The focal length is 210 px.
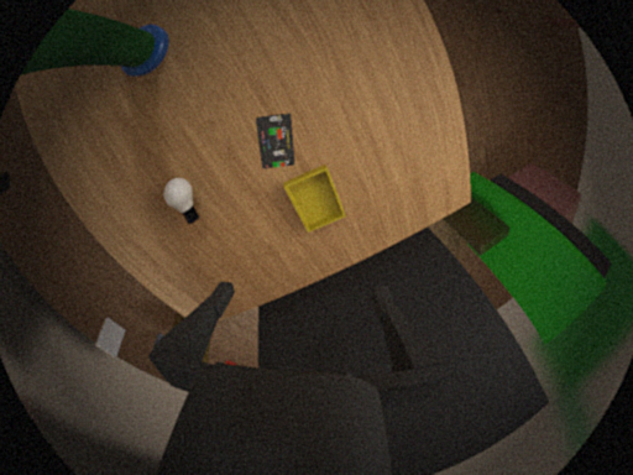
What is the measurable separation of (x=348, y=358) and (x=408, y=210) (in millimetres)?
504

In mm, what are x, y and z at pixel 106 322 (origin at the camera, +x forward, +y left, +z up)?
(1420, 2441, -986)

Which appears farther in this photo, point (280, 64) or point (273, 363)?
point (273, 363)

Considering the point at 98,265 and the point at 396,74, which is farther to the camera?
the point at 98,265

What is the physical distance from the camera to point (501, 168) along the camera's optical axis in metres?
1.16

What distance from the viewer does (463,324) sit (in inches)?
19.74

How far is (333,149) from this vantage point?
12.64 inches

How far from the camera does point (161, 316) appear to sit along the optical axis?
1518mm

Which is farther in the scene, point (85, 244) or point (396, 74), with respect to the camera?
point (85, 244)

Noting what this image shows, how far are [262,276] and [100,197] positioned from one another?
42.2cm

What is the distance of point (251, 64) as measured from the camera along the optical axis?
22.1cm

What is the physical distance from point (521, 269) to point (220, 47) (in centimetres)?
170.8

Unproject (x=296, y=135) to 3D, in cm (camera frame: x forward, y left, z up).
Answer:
(29.9, 3.2, 15.8)

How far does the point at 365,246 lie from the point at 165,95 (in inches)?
19.12

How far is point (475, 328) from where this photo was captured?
470mm

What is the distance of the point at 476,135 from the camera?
984mm

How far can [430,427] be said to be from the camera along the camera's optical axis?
1.099ft
